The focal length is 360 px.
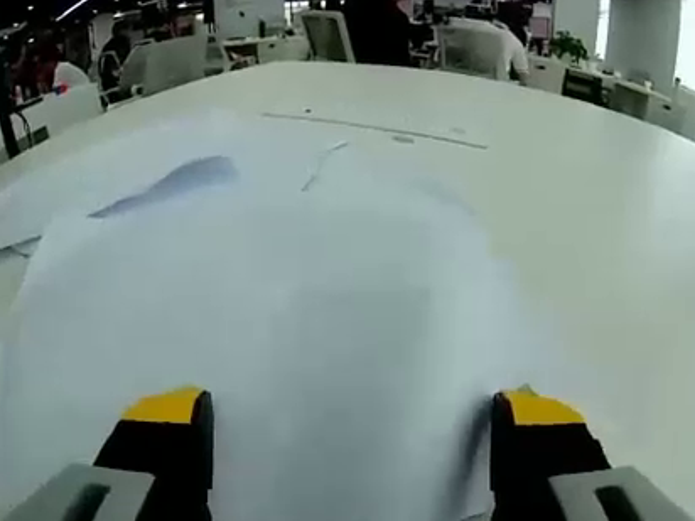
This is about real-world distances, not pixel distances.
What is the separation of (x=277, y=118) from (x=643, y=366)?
1.458ft

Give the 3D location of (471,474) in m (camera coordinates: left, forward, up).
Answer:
(-0.041, 0.099, -0.073)

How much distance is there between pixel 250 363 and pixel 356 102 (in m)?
0.447

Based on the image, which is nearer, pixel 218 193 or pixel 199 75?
pixel 218 193

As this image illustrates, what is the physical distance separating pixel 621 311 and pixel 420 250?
0.124 m

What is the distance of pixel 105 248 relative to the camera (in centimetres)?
19.6

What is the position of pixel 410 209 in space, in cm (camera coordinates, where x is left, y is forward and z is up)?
(-4.2, 23.3, 3.4)

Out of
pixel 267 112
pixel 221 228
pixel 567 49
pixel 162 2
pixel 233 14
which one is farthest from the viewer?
pixel 233 14

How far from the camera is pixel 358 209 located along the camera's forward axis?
0.233m

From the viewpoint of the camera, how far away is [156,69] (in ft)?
5.651

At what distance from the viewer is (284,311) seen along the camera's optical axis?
161 millimetres

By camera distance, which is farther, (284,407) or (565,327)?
(565,327)

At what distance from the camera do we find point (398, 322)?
0.510 ft

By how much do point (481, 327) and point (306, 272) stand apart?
0.091m

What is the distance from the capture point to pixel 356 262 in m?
0.189

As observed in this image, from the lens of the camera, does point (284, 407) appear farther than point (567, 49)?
No

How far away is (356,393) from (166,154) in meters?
0.325

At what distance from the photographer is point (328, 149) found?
0.323 m

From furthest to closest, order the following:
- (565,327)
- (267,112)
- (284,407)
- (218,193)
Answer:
(267,112), (218,193), (565,327), (284,407)

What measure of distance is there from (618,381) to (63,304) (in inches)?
11.25

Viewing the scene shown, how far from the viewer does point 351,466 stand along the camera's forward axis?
0.104m

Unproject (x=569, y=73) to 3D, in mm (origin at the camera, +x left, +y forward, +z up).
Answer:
(-1978, 2376, 1630)

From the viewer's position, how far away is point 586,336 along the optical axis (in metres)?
0.141
